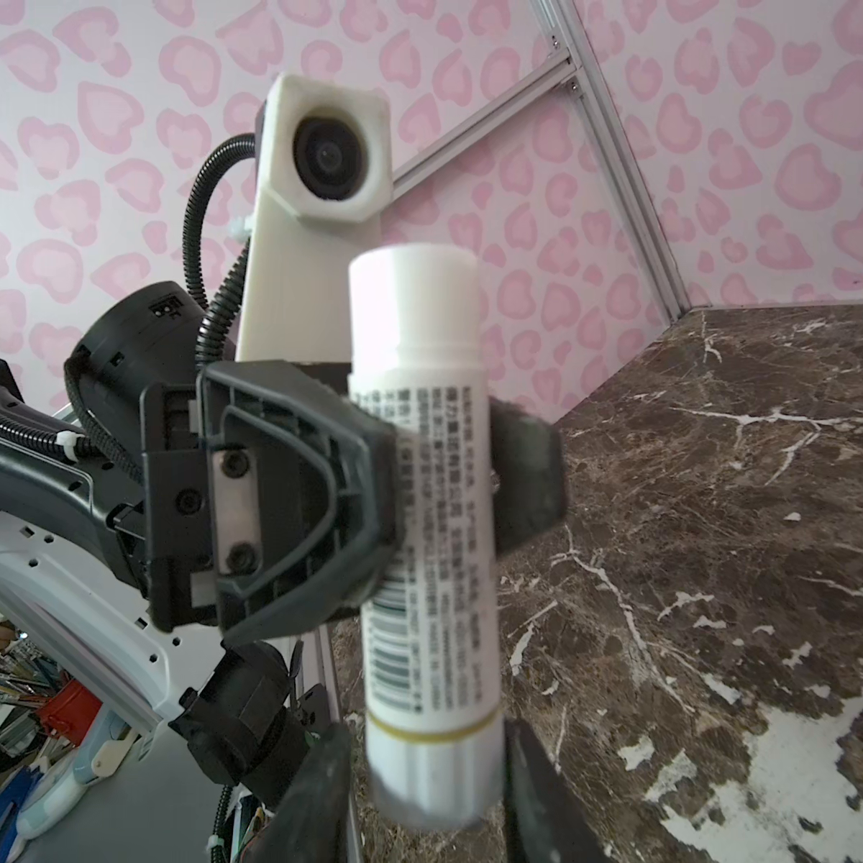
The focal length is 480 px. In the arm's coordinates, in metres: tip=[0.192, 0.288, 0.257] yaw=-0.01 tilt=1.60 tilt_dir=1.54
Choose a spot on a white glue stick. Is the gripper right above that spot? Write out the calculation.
White glue stick: at (423, 486)
Where the gripper would land: (416, 709)
Offset right in the image ≈ 0.026 m
Offset up in the image ≈ 0.003 m
Image right, in the arm's axes = (cos(yaw), sin(yaw)) = (cos(-0.01), sin(-0.01)) = (1.000, -0.010)
Image up, in the arm's axes = (-sin(yaw), cos(yaw)) = (0.010, 1.000)
Move = offset right × image right + offset up × image up = 0.026 × (1.000, -0.010) + 0.003 × (0.010, 1.000) = (0.026, 0.003) m
New position = tip + move = (0.192, 0.288) + (0.026, 0.003) = (0.218, 0.291) m
Length of the move = √(0.026² + 0.003²) = 0.026 m
Lined up (within 0.02 m)? 0.026 ≥ 0.02, so no
